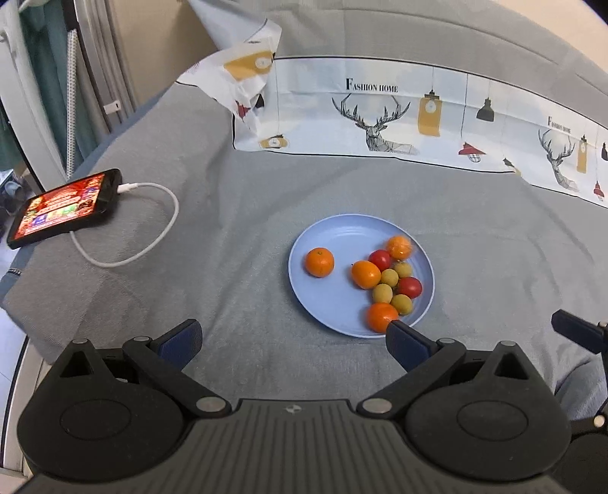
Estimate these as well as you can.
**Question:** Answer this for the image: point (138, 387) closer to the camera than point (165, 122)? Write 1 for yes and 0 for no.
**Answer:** 1

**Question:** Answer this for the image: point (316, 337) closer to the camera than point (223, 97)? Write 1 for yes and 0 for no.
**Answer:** 1

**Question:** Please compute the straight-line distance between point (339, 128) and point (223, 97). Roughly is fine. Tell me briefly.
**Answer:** About 284 mm apart.

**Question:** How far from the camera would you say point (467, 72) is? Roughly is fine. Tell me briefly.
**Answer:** It's about 491 mm away.

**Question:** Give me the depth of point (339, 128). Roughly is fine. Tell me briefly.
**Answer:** 619 mm from the camera.

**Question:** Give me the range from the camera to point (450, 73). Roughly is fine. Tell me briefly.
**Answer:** Somewhere near 507 mm.

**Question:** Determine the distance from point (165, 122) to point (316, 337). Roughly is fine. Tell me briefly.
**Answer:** That's roughly 368 mm.

